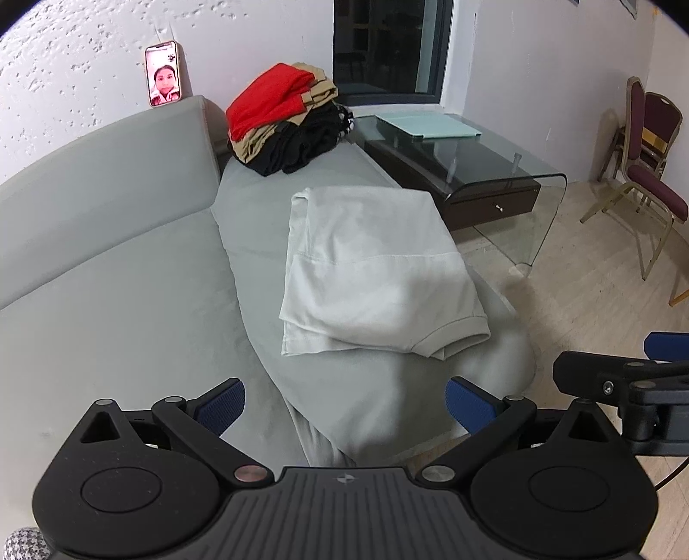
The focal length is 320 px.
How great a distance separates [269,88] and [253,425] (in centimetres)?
54.0

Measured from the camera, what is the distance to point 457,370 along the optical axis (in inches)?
11.51

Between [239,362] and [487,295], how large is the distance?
0.296 m

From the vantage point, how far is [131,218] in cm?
52.6

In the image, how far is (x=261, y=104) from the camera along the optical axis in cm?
47.8

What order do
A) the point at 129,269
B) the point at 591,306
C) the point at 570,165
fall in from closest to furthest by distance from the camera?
the point at 129,269
the point at 591,306
the point at 570,165

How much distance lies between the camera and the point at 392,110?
2.728 ft

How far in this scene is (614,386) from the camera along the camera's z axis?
3.25 inches

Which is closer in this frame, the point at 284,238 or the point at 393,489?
the point at 393,489

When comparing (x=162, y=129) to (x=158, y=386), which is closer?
(x=158, y=386)

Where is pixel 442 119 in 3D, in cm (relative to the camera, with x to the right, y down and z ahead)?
(26.8, -50.9, 77.1)

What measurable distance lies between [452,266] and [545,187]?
2.046 ft

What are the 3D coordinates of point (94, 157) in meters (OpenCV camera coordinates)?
(-0.505, -0.285, 0.442)

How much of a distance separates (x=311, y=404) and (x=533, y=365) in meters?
0.242

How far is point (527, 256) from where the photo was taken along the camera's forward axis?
969 mm

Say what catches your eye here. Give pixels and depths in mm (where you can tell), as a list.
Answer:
- dark window (387, 43)
- wall (77, 38)
- grey sofa (107, 267): 477 mm
- phone (162, 73): 460 mm

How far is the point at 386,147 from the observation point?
0.685m

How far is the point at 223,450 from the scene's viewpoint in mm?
67
